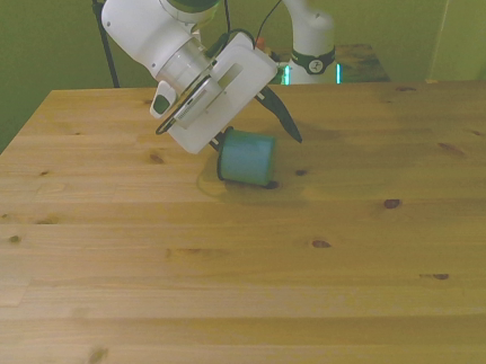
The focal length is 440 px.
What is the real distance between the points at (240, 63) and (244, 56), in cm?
1.2
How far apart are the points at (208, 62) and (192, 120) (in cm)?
9.8
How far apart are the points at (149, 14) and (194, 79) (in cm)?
11.2
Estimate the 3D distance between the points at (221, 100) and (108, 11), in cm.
20.3
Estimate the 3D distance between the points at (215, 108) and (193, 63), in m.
0.079
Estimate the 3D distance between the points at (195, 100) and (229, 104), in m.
0.053
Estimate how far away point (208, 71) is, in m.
0.646
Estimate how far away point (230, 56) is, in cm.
62.9
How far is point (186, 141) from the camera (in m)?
0.699
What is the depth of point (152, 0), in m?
0.643
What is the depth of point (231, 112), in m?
0.662
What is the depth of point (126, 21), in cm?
61.9
